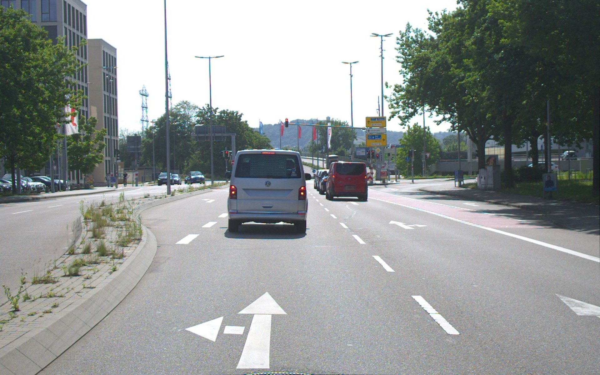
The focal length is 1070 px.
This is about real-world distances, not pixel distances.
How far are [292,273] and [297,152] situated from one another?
8.98 meters

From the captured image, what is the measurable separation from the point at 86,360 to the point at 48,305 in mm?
2125

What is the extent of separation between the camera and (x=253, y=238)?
23.0 meters

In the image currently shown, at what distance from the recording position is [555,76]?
4794cm

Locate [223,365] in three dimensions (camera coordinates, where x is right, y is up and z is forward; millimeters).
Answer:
(-577, -1393, 8283)

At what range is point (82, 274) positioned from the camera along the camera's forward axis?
43.8ft

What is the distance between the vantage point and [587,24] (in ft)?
117

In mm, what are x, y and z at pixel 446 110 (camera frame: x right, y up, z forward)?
(9630, 4697, 69295)

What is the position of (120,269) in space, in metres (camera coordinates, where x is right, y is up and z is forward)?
(-2.34, -1.12, 14.10)

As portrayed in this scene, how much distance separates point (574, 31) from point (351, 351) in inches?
1128

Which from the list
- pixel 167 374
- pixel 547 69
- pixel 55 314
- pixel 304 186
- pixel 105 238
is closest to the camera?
pixel 167 374

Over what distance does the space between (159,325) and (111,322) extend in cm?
48

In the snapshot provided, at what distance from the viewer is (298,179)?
24.0 m

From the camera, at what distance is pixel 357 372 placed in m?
8.09

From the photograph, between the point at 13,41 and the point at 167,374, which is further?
the point at 13,41

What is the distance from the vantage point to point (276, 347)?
905 centimetres

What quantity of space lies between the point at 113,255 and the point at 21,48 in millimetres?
41368

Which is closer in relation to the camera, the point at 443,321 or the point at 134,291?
the point at 443,321

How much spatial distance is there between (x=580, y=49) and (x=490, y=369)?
30.1m

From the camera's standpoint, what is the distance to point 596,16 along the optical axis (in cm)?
3466

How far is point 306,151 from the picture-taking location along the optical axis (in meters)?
24.4

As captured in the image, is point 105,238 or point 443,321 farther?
point 105,238

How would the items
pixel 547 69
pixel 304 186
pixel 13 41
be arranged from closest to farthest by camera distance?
pixel 304 186 → pixel 547 69 → pixel 13 41
